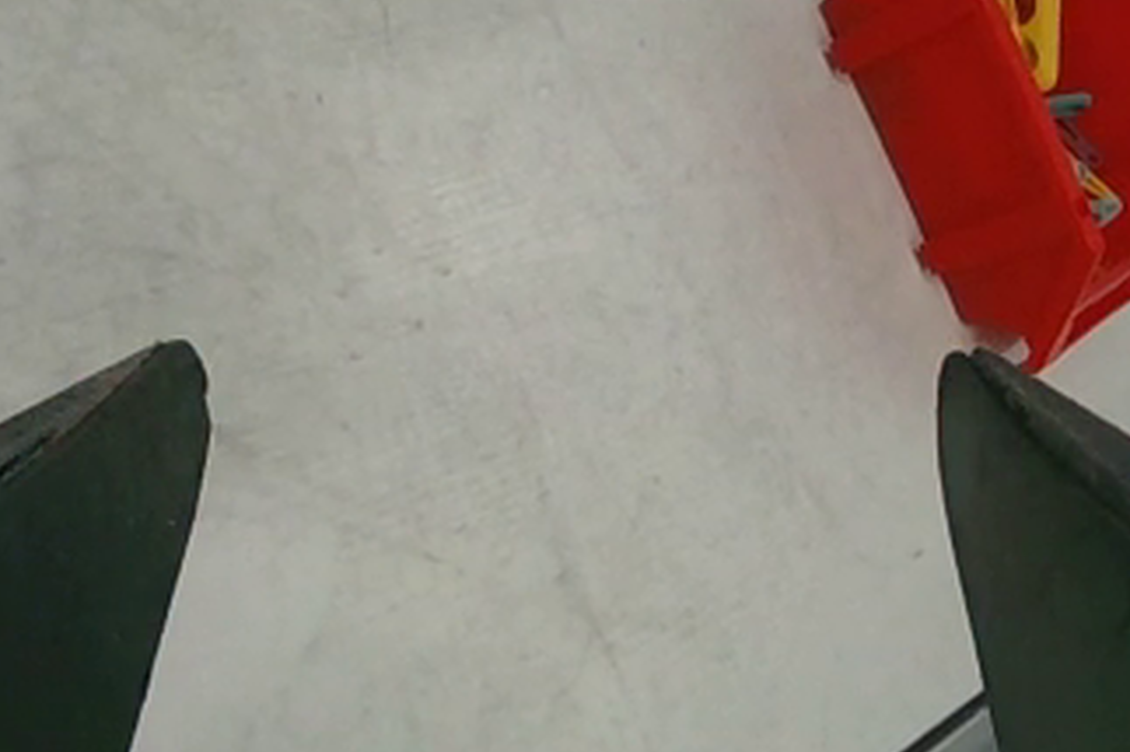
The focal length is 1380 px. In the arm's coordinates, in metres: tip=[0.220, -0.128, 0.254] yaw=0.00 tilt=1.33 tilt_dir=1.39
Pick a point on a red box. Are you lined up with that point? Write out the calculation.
Red box: pixel (1030, 271)
Going straight down, the gripper lands at: (31, 587)
Error right in the picture: about 0.329 m
Error up in the picture: about 0.139 m
Picture right, in the arm's axes = (cos(yaw), sin(yaw)) = (cos(0.00), sin(0.00)) = (1.000, 0.000)
Picture up, in the arm's axes = (-sin(yaw), cos(yaw)) = (0.000, 1.000)
Move = error right * picture right + error up * picture up = 0.329 * (1.000, 0.000) + 0.139 * (0.000, 1.000) = (0.329, 0.139) m
Goal = tip + move = (0.220, -0.128) + (0.329, 0.139) = (0.549, 0.011) m
Distance to move = sqrt(0.329^2 + 0.139^2) = 0.357 m
Lined up (within 0.02 m)? 0.357 >= 0.02, so no
